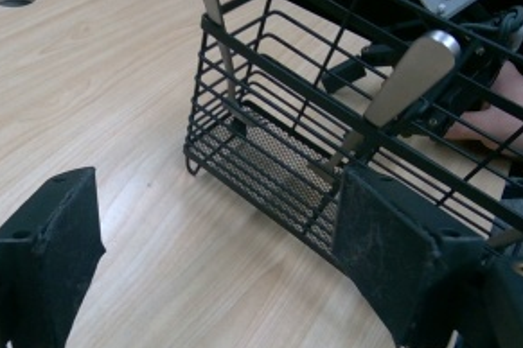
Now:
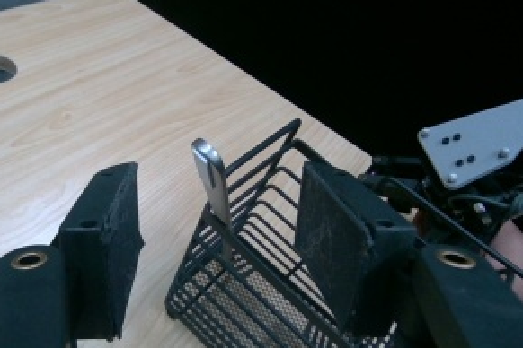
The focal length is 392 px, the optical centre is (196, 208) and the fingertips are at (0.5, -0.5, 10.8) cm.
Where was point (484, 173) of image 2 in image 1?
out of view
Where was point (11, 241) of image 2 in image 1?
[49, 123]
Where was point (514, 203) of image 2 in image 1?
[503, 24]
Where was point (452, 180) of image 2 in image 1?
[441, 11]
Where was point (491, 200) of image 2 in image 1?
[481, 24]
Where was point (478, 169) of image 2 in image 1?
out of view
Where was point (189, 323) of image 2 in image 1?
[211, 170]
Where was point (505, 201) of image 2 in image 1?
[495, 25]
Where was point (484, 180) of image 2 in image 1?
[472, 7]
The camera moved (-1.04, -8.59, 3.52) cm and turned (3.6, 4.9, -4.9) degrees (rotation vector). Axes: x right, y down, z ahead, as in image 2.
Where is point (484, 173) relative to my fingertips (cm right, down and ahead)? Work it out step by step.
Same point in image 1: out of view, so can't triangulate
Estimated depth: about 24.6 cm
Right of the camera: about 18.3 cm
Down from the camera: about -2.3 cm
Offset = (right, down, depth) - fingertips = (18.3, -2.3, 24.6) - (0.5, -0.5, 10.8) = (17.8, -1.8, 13.8) cm
Is that point where the fingertips would close? no
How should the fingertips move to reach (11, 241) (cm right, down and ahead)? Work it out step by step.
Same point in image 1: (49, 123)
Lens distortion: small
With the camera's turn undone = (49, 123) rotated by (-3.6, -4.9, 4.9) degrees = (19, 132)
Parallax in y = 132 - 241 = -109 px
Pixels from centre = 132 - 208 = -76 px
Depth = (focal length * move down - pixels from centre * move ahead) / parallax = (392 * (-8.59) - (-76) * 3.52) / (-109) = (-3367.28 - (-267.52)) / (-109) = -3099.76 / (-109) = 28.4 cm
Right of the camera = (x - centre x) * depth / focal length = (11 - 196) * 28.4 / 392 = -13.4 cm
Down from the camera = (y - centre y) * depth / focal length = (241 - 208) * 28.4 / 392 = 2.4 cm
Offset = (right, down, depth) - fingertips = (-13.4, 2.4, 28.4) - (0.5, -0.5, 10.8) = (-13.9, 2.9, 17.6) cm
Is that point where the fingertips would close? no
